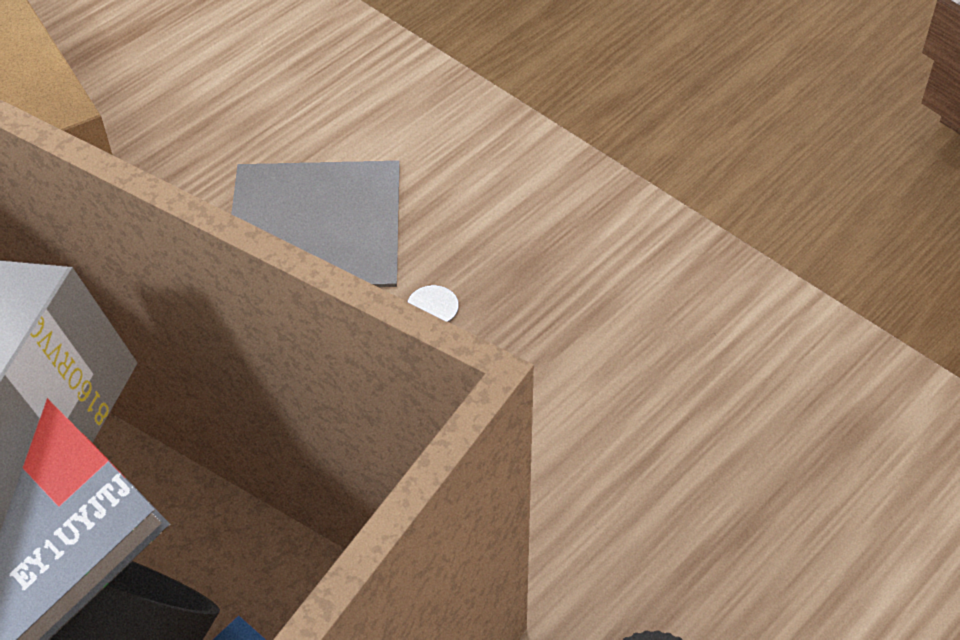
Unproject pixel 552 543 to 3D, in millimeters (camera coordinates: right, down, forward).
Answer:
(29, 91, 585)

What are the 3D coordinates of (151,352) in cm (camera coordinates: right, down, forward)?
(-12.7, 1.3, 55.5)

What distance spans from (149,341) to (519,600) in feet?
0.560

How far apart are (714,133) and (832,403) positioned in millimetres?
1340

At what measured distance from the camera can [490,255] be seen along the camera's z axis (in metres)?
0.683

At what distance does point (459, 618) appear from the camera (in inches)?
18.68

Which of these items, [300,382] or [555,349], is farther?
[555,349]

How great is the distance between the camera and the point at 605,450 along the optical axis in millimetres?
613

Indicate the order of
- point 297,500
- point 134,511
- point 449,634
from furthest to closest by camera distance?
point 297,500, point 449,634, point 134,511

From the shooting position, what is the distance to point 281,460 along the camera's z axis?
55.6 centimetres

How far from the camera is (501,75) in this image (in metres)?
2.005

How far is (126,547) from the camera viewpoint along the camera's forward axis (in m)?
0.436

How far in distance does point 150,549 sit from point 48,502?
0.525 ft

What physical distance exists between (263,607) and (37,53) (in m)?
0.313

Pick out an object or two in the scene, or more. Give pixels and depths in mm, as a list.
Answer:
- tile [328,211]: 699 mm

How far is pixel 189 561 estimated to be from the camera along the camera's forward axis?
0.578m

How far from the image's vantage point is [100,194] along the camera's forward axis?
0.488 meters

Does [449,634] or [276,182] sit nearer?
[449,634]
